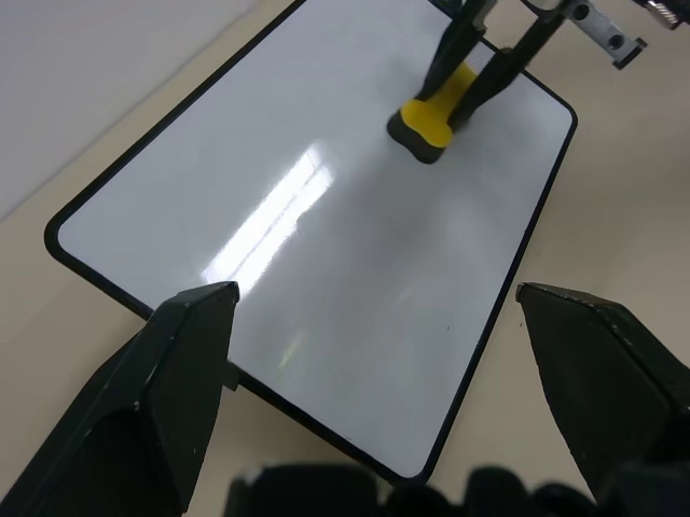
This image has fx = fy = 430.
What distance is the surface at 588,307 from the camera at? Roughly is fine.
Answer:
The surface at 588,307 sits about 0.08 m away.
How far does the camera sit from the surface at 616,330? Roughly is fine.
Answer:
0.07 m, roughly.
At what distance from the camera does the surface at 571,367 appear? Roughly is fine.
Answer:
0.08 m from the camera.
